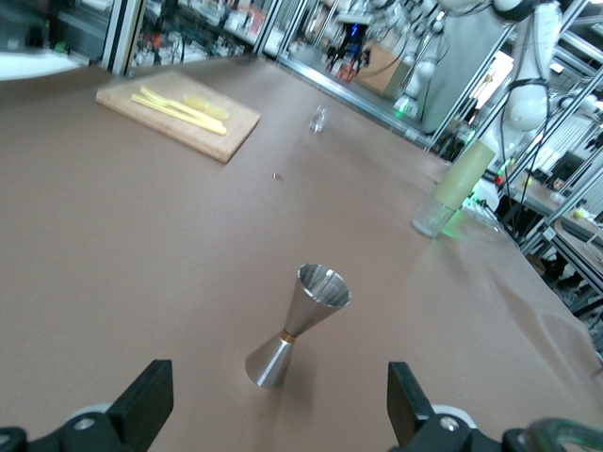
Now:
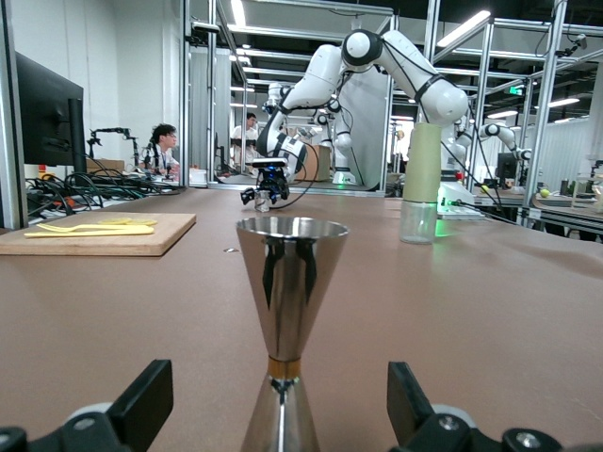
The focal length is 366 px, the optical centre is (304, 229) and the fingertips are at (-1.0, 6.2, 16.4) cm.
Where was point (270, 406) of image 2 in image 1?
[271, 351]
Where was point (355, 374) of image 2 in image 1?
[324, 334]
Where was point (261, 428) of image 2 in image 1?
[261, 358]
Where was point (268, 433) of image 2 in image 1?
[263, 361]
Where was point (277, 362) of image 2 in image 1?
[286, 333]
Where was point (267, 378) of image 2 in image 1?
[277, 336]
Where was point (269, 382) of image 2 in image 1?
[277, 339]
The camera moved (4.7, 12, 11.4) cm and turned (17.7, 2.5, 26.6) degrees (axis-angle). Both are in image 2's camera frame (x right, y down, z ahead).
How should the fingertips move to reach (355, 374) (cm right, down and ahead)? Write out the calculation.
Same point in image 1: (324, 334)
Lens distortion: small
Corrected for the turn = (324, 334) rotated by (-17.7, -2.5, -26.6) degrees = (390, 447)
Shift in y = 447 - 374 = 73 px
Pixels from centre = 447 - 229 = 218 px
Depth = (focal length × move down - pixels from centre × move ahead) / shift = (366 × 12 - 218 × 11.4) / 73 = (4392 - 2485.2) / 73 = 1906.8 / 73 = 26.1 cm
Right of the camera = (x - centre x) × depth / focal length = (355 - 304) × 26.1 / 366 = 3.6 cm
Down from the camera = (y - centre y) × depth / focal length = (374 - 229) × 26.1 / 366 = 10.3 cm
Offset = (right, down, depth) - fingertips = (3.6, 10.3, 26.1) - (-1.0, 6.2, 16.4) = (4.6, 4.1, 9.7) cm
Would closing now pinch that exact spot? no
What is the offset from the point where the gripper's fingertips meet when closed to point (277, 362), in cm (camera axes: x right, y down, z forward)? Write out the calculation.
Same point in image 1: (286, 333)
Lens distortion: small
Corrected for the turn = (286, 333) rotated by (-17.7, -2.5, -26.6) degrees = (351, 468)
Shift in y = 468 - 362 = 106 px
Pixels from centre = 468 - 229 = 239 px
Depth = (focal length × move down - pixels from centre × move ahead) / shift = (366 × 12 - 239 × 11.4) / 106 = (4392 - 2724.6) / 106 = 1667.4 / 106 = 15.7 cm
Right of the camera = (x - centre x) × depth / focal length = (277 - 304) × 15.7 / 366 = -1.2 cm
Down from the camera = (y - centre y) × depth / focal length = (362 - 229) × 15.7 / 366 = 5.7 cm
Offset = (right, down, depth) - fingertips = (-1.2, 5.7, 15.7) - (-1.0, 6.2, 16.4) = (-0.2, -0.5, -0.7) cm
Would closing now pinch that exact spot? yes
